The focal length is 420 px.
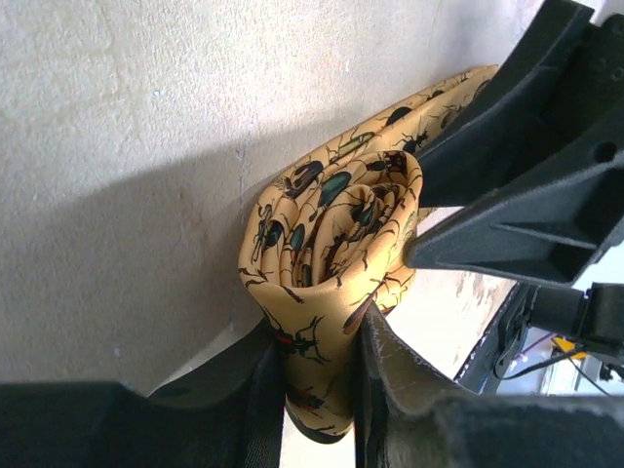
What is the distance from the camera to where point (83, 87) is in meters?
0.101

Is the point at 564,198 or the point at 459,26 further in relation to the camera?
the point at 459,26

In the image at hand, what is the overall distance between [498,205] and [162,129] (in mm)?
119

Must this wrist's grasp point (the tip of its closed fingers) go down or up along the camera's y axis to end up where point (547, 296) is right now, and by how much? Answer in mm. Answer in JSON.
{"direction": "down", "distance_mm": 53}

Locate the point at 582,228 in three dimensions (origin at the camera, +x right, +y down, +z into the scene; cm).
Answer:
(11.4, -0.2, 16.6)

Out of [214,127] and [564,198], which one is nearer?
[214,127]

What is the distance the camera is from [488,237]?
0.537 ft

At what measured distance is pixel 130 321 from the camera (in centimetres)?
12.3

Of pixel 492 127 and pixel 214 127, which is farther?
pixel 492 127

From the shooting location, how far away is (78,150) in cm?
10.3

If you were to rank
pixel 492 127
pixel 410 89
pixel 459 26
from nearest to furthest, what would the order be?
pixel 492 127, pixel 410 89, pixel 459 26

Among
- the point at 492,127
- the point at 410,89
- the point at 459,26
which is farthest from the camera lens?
the point at 459,26

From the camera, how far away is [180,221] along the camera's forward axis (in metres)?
0.128

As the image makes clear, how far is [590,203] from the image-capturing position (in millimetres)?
162

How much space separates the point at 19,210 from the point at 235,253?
63mm

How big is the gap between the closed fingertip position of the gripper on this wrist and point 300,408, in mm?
35

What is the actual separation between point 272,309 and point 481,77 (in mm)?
191

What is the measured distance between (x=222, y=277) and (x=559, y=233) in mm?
134

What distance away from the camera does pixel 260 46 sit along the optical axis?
135 mm

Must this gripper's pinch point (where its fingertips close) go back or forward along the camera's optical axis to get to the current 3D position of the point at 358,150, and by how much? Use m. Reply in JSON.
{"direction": "forward", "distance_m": 0.019}

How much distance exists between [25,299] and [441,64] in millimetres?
214

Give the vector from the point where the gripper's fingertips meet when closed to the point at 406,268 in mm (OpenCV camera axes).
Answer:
(32, -12, 19)

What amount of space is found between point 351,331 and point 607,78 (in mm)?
150

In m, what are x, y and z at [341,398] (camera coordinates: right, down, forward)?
(0.009, 0.049, 0.125)

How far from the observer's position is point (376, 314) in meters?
0.125

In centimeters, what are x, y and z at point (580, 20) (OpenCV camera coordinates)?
(11.2, -8.9, 16.4)

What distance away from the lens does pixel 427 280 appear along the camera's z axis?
281 millimetres
